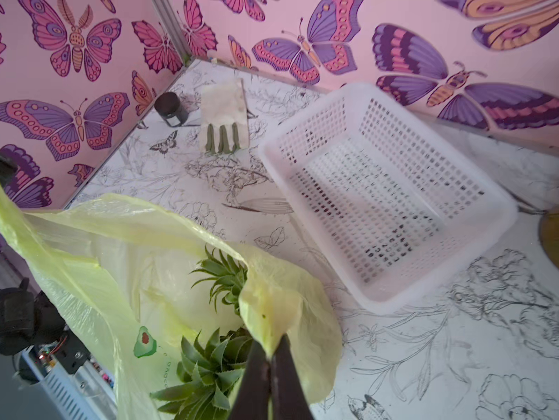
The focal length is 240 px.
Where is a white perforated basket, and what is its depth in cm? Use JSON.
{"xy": [401, 212], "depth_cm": 46.1}
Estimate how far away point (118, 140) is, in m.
0.769
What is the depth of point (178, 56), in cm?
83.7
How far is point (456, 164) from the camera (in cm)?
37.9
